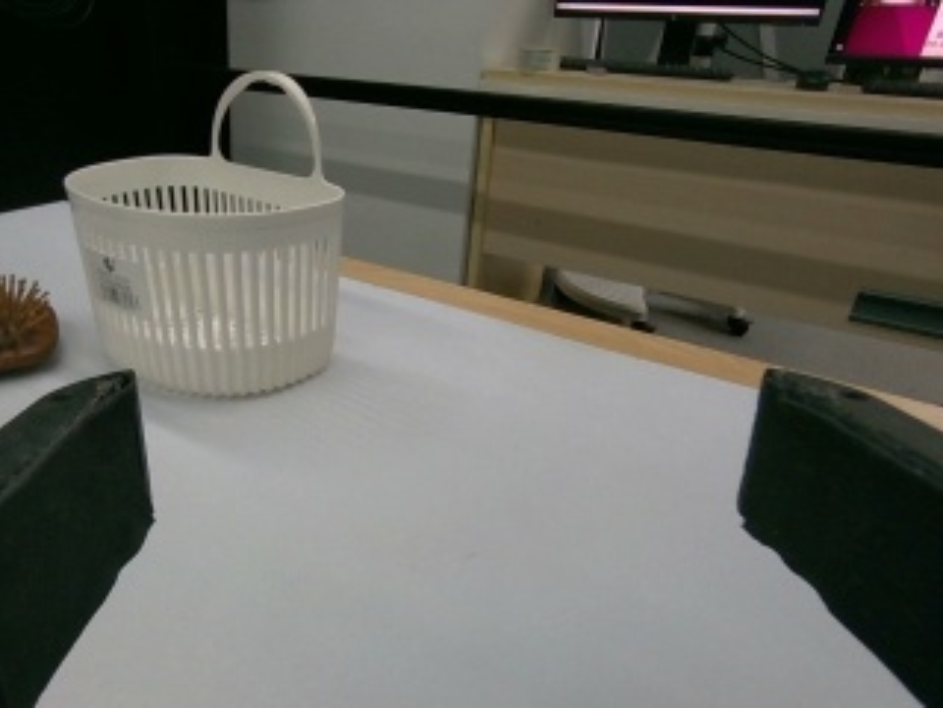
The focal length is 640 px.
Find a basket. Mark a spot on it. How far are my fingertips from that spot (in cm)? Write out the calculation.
Where the fingertips would meet: at (438, 391), depth ≈ 11.2 cm
Basket: at (210, 275), depth ≈ 30.4 cm
Forward = object depth - fingertip depth = 30.4 - 11.2 = 19.2 cm
Right of the fingertips ≈ -9.3 cm
Down from the fingertips ≈ -4.3 cm
Total distance = √(forward² + right² + down²) = √(19.2² + (-9.3)² + (-4.3)²) = 21.8 cm
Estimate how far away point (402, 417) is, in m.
0.331
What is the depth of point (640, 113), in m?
1.020
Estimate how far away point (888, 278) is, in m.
1.178
